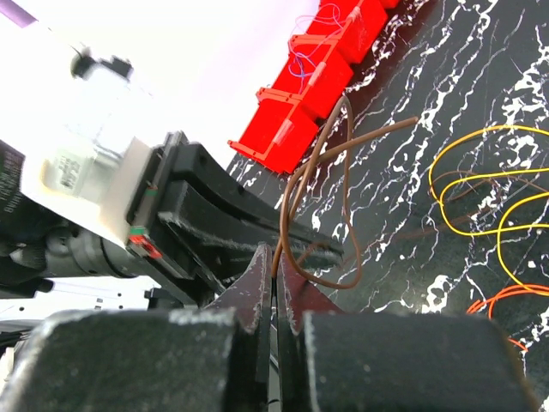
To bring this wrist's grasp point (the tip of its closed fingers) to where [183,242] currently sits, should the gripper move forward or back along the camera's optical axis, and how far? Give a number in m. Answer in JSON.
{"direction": "forward", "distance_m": 0.019}

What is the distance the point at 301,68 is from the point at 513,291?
54.3 cm

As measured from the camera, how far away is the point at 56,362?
0.03 metres

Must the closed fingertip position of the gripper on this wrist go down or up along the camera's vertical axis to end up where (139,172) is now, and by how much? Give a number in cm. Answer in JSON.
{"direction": "up", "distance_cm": 3.6}

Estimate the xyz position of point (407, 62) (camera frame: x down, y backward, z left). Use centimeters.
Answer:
(-24.4, -55.1, -21.3)

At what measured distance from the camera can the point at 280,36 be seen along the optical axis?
80.2 cm

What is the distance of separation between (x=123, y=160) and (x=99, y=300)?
410mm

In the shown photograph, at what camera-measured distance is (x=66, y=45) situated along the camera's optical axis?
128 mm

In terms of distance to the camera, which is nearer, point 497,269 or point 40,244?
point 40,244

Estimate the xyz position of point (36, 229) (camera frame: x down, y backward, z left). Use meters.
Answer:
(0.011, -0.184, 0.134)

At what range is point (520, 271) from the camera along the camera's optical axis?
1.136 feet

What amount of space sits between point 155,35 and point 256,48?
0.23m

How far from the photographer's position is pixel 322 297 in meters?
0.09

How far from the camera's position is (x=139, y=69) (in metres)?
0.66

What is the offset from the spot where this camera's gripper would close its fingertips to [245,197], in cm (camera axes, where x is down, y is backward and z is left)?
(-2.6, -5.1, 1.7)

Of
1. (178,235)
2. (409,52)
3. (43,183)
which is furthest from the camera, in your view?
(409,52)

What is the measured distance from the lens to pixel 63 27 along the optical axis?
22.65 inches

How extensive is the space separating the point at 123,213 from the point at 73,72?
6.0cm

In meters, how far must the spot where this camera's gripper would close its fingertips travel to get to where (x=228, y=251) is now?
0.05

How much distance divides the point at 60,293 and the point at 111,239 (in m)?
0.38

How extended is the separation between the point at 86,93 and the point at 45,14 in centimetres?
61.0

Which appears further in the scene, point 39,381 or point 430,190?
point 430,190

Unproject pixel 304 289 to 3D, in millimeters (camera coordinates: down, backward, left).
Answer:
(22, -95, -8)

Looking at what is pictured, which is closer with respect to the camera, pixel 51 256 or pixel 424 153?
pixel 51 256

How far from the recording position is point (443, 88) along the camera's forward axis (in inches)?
19.17

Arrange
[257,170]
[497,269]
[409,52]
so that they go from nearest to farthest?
1. [497,269]
2. [409,52]
3. [257,170]

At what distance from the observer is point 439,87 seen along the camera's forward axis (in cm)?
49.2
